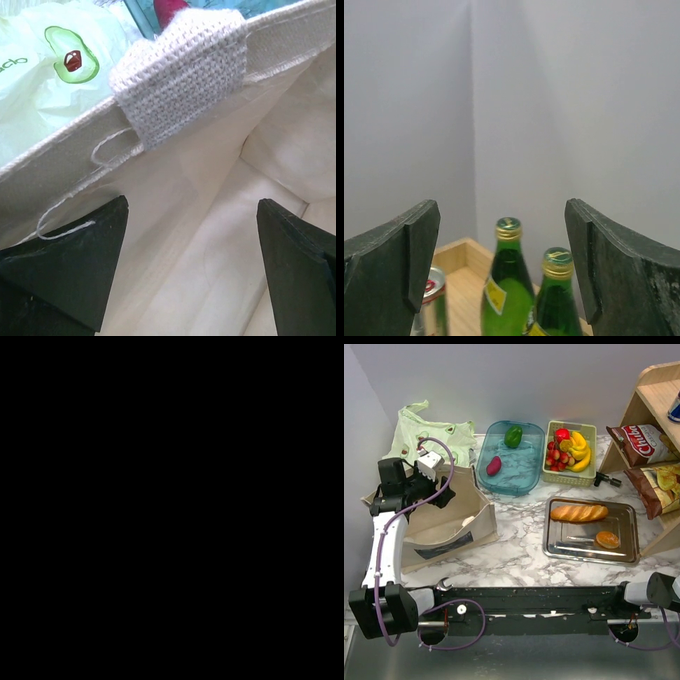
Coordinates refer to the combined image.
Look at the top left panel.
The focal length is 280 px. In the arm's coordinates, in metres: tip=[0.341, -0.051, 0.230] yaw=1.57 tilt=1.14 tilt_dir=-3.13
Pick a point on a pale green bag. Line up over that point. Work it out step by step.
Pale green bag: at (29, 77)
Spot straight below the gripper: (202, 228)
Offset right in the picture ≈ -0.139 m
Offset up in the picture ≈ 0.112 m
Picture right, in the arm's axes = (cos(yaw), sin(yaw)) = (cos(1.57), sin(1.57)) = (0.001, 1.000)
Picture up, in the arm's axes = (-sin(yaw), cos(yaw)) = (-1.000, 0.001)
Move = offset right * picture right + offset up * picture up = -0.139 * (0.001, 1.000) + 0.112 * (-1.000, 0.001) = (-0.112, -0.139) m
New position = tip + move = (0.341, -0.051) + (-0.112, -0.139) = (0.229, -0.190) m
Distance to move = sqrt((-0.112)^2 + (-0.139)^2) = 0.179 m
Lined up before moving (within 0.02 m)? 0.179 >= 0.02, so no
